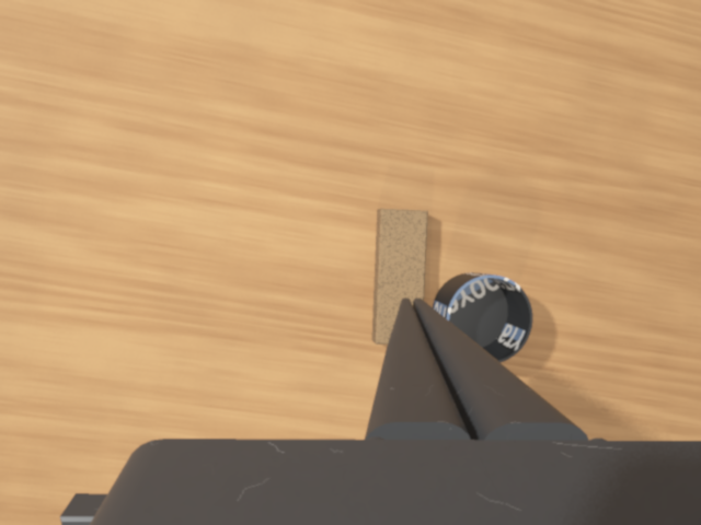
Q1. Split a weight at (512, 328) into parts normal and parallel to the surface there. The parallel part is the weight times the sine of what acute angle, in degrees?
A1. Roughly 88 deg.

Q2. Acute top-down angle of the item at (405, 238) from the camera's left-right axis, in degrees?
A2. Roughly 88 deg.

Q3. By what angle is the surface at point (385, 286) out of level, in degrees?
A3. Roughly 2 deg.

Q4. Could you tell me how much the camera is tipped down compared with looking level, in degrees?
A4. Roughly 82 deg.

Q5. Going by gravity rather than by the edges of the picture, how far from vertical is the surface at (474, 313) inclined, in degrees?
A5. Roughly 90 deg.

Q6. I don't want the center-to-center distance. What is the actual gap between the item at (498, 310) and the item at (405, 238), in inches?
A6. Roughly 0.3 inches.

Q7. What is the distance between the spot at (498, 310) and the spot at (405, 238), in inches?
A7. Roughly 2.5 inches.

